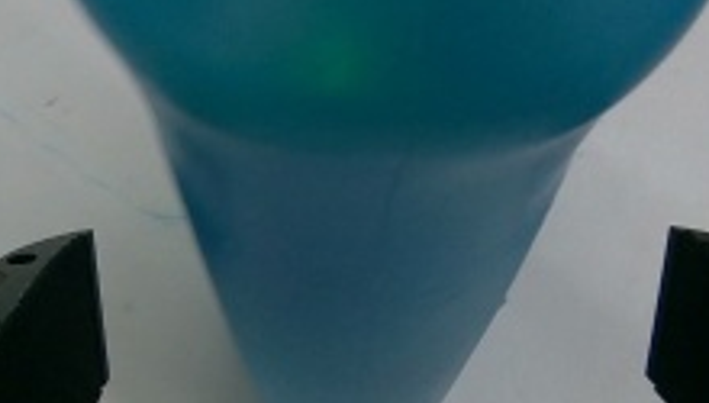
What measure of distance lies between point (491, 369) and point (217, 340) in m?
0.076

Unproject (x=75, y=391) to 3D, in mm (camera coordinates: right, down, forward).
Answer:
(-37, 25, 89)

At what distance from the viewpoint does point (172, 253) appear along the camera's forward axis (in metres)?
0.202

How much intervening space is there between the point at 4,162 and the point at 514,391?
0.166m

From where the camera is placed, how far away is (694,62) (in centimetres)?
24.4

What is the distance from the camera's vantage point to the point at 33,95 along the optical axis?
223 millimetres

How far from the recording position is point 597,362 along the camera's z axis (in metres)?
0.197

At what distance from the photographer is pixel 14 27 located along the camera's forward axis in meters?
0.234

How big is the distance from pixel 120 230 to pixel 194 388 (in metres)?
0.053

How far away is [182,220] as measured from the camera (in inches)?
8.14

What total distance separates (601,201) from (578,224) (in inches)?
0.44

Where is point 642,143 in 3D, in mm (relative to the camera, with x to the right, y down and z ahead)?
(91, -18, 230)

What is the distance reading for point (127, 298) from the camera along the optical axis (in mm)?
195

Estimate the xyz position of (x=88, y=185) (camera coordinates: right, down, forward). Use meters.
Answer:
(-0.082, -0.005, 0.210)

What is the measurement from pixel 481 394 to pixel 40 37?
0.600 feet

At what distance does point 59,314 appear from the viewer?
86mm

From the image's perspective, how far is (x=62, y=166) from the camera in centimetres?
21.2
